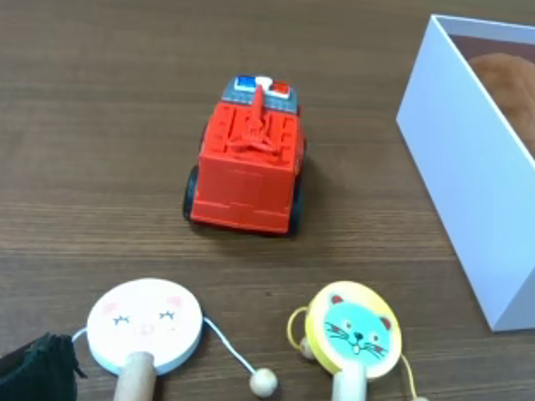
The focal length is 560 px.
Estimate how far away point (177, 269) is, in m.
0.289
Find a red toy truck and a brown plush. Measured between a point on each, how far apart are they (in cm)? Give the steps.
Red toy truck: at (244, 192), depth ~ 28.0 cm
Brown plush: at (518, 86), depth ~ 34.7 cm
Offset in the image plane ~ 17.1 cm
Depth offset = 34.7 - 28.0 = 6.7 cm
Straight-line distance = sqrt(offset in the image plane**2 + depth offset**2) = sqrt(17.1**2 + 6.7**2) = 18.4 cm
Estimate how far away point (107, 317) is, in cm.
24.9
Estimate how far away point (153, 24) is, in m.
0.475
